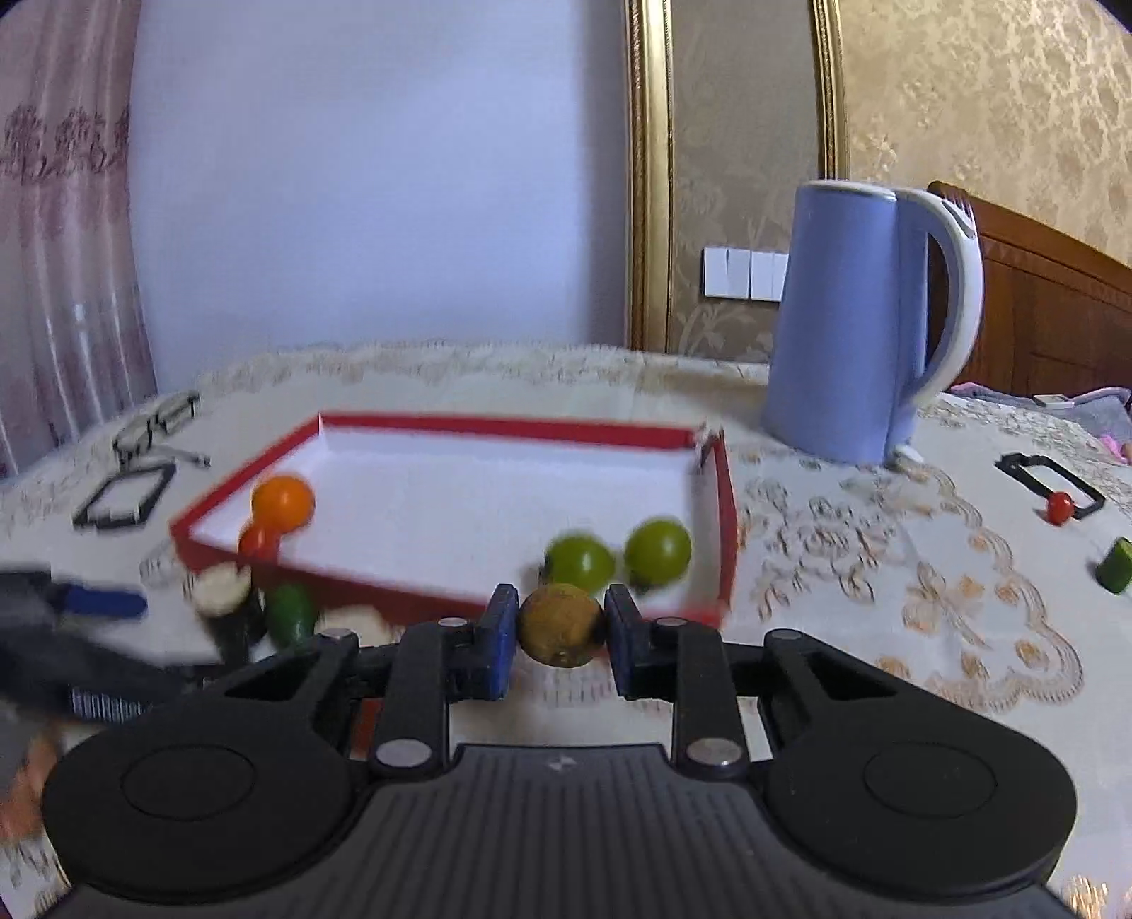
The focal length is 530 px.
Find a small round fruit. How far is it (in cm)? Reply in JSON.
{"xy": [658, 550], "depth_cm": 24.8}
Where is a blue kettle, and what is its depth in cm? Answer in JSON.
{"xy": [850, 381], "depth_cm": 36.6}
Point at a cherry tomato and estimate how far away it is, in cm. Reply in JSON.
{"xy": [257, 541], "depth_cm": 26.6}
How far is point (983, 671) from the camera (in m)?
0.18
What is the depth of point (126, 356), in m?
1.00
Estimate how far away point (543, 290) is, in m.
0.97
